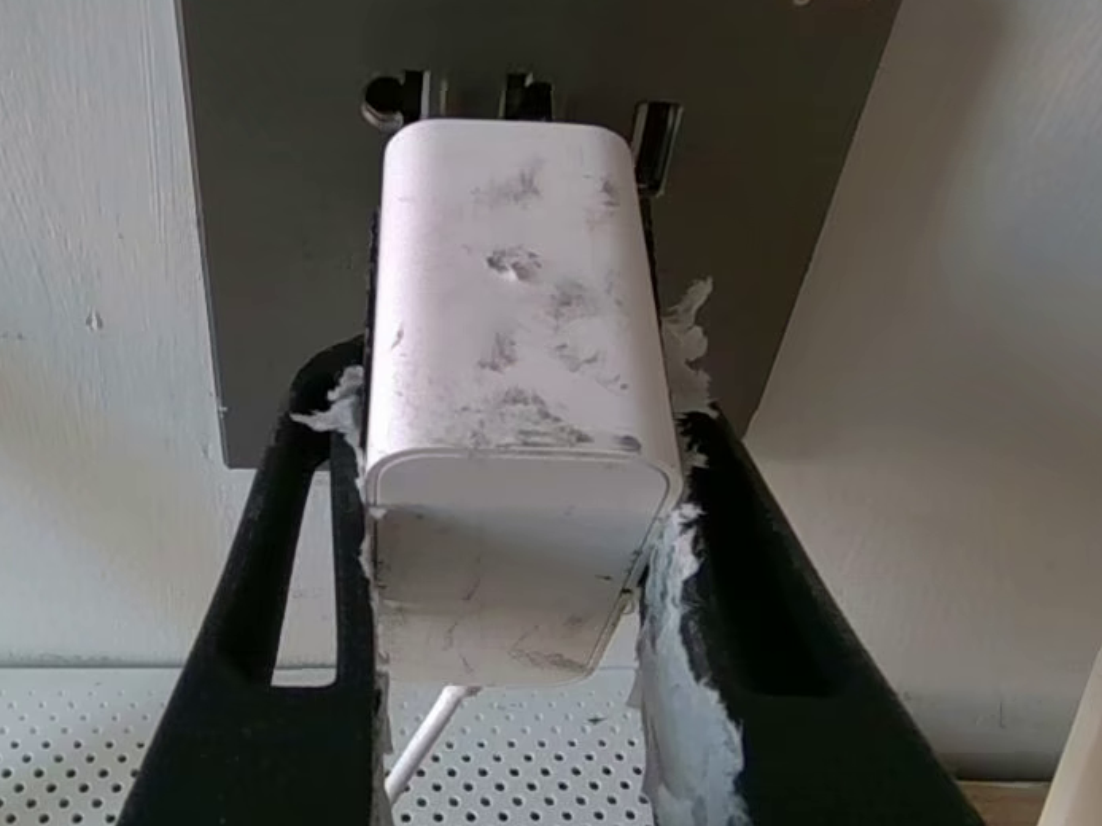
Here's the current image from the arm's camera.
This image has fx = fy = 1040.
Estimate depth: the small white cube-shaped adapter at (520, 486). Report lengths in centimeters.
9.9 cm

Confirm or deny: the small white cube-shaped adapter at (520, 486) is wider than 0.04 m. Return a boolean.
false

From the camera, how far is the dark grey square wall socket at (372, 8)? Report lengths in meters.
0.124 m

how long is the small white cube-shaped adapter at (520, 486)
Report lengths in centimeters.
6.5 cm

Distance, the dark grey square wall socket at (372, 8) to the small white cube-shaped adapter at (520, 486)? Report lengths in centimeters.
6.3 cm

